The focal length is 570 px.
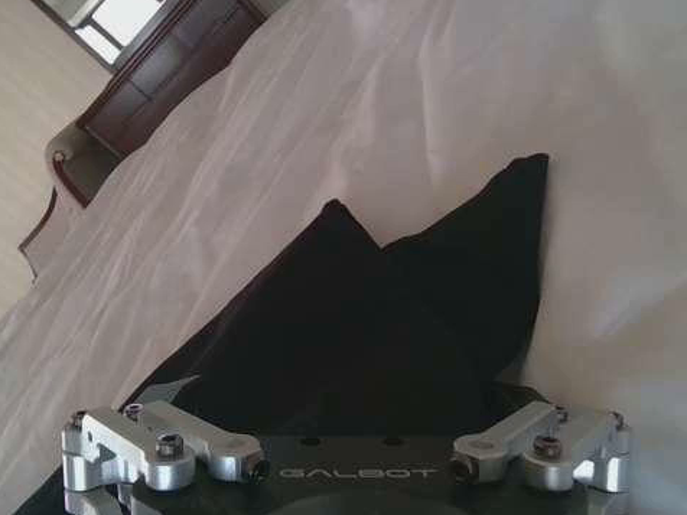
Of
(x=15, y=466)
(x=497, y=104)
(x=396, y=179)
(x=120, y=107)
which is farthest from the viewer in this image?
(x=120, y=107)

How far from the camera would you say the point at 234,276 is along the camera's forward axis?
0.415 meters

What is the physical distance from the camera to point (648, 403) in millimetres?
156

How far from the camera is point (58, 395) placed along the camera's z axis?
0.501m

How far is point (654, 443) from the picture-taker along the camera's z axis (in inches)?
5.89

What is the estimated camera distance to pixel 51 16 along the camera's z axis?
10.283 ft

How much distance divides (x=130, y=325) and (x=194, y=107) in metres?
0.878

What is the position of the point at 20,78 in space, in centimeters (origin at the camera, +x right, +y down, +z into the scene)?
(-196.3, -109.2, 331.2)

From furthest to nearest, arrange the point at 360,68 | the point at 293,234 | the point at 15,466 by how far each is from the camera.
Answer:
the point at 360,68 > the point at 15,466 > the point at 293,234

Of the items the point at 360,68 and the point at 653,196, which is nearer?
the point at 653,196

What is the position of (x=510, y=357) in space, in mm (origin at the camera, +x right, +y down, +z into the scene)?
(58, 35, 199)

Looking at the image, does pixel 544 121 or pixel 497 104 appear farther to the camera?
pixel 497 104

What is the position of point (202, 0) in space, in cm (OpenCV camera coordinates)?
(-71.7, -131.1, 283.1)

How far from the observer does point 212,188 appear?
23.77 inches

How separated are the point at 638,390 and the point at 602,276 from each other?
0.045 metres

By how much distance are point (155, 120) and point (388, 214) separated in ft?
10.033

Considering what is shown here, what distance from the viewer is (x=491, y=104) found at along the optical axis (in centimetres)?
30.8

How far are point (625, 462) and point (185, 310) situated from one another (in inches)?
14.38

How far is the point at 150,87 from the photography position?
9.847 ft

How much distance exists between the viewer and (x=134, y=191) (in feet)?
3.488

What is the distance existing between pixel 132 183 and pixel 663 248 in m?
1.189

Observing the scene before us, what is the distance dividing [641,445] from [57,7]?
3.765 m

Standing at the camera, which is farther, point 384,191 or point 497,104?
point 384,191
